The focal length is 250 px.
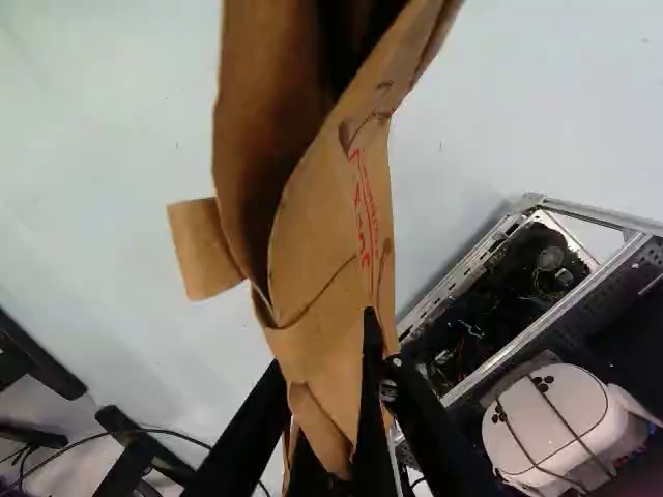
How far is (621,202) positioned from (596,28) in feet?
1.308

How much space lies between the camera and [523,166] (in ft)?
1.881

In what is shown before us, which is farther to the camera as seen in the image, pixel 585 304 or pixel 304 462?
pixel 585 304

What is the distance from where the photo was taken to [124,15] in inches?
17.88

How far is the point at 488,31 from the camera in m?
0.478

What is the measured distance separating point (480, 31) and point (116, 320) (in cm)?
115.9

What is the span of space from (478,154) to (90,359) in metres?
1.278

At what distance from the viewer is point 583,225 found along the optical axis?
578mm

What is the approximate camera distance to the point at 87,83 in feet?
1.624

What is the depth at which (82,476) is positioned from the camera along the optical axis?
1019 mm

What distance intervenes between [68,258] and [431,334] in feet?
3.188

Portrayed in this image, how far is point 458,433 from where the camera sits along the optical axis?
0.091 meters

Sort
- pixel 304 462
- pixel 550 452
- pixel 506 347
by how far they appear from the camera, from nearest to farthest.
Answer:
pixel 304 462
pixel 550 452
pixel 506 347

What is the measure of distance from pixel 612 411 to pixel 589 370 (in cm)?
9.4

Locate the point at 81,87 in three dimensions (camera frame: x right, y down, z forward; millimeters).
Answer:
(-551, -358, 497)

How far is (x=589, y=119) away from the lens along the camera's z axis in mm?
535

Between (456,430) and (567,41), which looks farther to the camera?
(567,41)

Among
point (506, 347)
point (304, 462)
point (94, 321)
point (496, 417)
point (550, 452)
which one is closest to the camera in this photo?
point (304, 462)

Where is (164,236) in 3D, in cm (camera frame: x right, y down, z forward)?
(-45.2, -5.2, 62.5)

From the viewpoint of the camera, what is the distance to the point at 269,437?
0.341ft

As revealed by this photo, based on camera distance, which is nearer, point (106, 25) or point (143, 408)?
point (106, 25)

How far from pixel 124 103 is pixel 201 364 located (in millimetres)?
725

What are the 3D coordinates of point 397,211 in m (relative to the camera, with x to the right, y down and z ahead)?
(0.136, -0.112, 0.611)
